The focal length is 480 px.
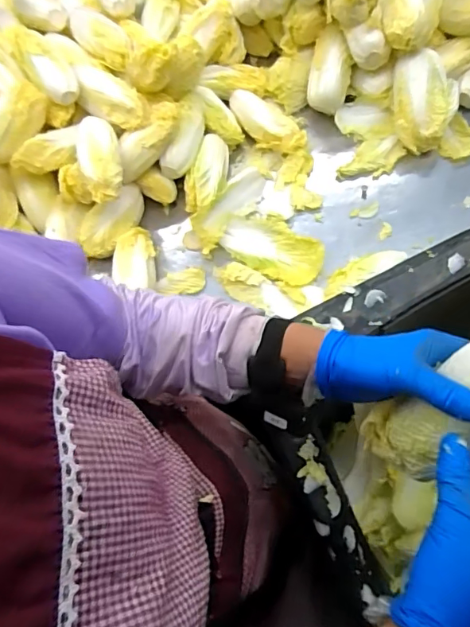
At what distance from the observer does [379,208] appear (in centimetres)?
76.2

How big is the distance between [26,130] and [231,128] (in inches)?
11.87

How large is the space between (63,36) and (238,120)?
307 mm

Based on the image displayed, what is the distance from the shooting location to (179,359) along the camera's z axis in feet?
1.38

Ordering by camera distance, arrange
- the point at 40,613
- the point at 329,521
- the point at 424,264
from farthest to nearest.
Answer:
the point at 424,264
the point at 329,521
the point at 40,613

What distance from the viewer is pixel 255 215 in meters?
0.78

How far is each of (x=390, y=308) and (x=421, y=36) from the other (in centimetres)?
50.6

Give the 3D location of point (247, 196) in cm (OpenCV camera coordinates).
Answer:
(3.3, -18.9, 77.6)

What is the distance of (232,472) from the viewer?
0.46 meters

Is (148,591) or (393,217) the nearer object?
(148,591)

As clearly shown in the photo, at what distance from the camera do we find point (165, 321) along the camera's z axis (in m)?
0.43

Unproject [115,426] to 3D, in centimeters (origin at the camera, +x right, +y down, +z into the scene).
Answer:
(-6.3, 6.5, 28.6)

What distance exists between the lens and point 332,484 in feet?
1.53

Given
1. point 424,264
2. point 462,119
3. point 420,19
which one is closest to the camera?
point 424,264

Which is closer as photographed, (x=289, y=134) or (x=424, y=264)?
(x=424, y=264)

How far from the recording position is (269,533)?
0.49 metres

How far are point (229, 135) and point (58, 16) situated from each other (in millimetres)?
323

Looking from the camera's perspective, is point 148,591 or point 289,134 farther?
point 289,134

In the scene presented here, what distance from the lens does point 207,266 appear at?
2.520 feet

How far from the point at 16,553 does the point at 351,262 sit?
1.886 feet

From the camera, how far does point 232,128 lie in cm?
80.7

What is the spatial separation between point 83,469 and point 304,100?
0.79m

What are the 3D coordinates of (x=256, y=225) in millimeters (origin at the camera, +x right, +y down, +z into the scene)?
(46, -141, 769)
